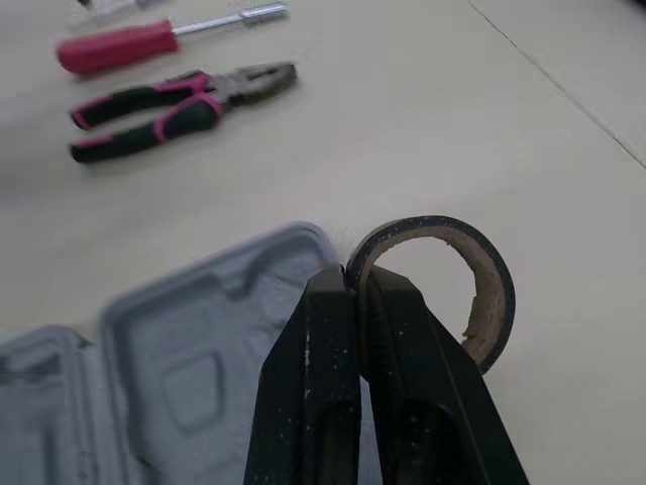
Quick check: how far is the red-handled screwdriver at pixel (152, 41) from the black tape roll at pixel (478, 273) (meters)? ~0.311 m
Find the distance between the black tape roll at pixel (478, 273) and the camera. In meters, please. ~0.088 m
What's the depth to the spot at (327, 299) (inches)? ~2.8 in
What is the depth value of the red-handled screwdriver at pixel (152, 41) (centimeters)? ~29.7 cm
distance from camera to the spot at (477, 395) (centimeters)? ~6.1 cm
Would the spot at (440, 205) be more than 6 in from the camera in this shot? Yes
